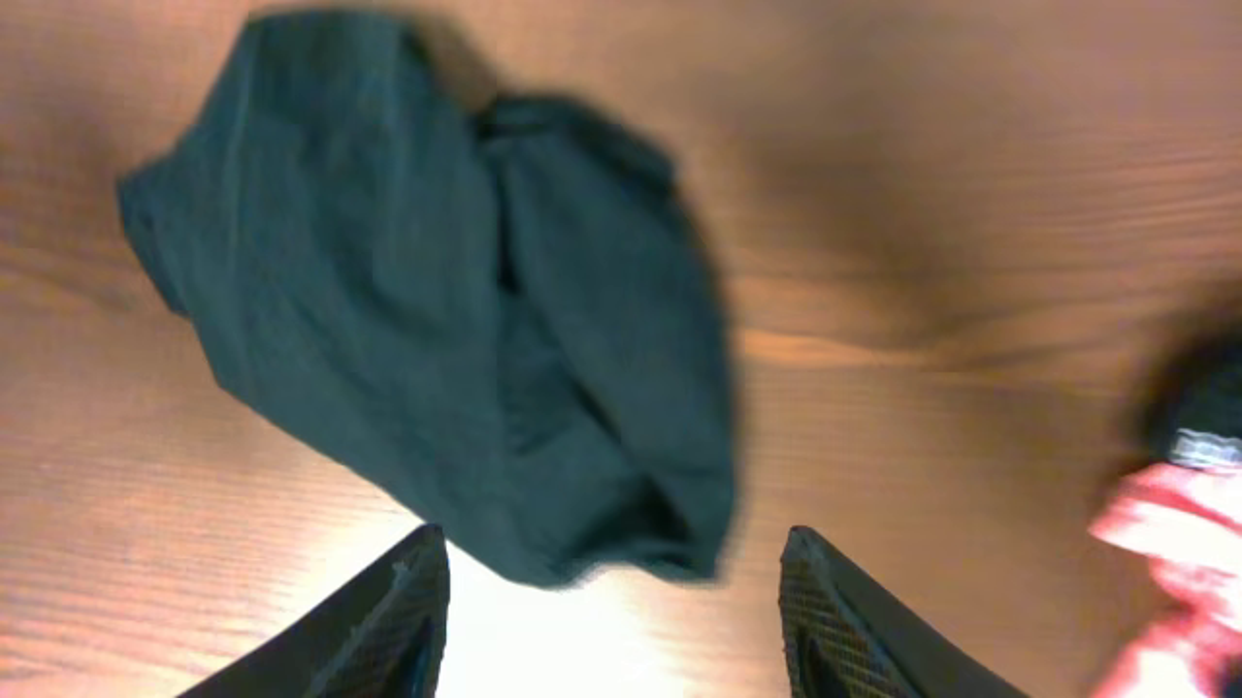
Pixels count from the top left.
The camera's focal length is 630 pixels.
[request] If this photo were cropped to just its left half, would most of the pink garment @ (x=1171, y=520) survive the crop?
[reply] no
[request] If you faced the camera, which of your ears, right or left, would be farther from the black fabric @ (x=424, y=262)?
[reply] left
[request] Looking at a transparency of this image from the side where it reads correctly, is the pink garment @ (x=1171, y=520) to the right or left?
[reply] right
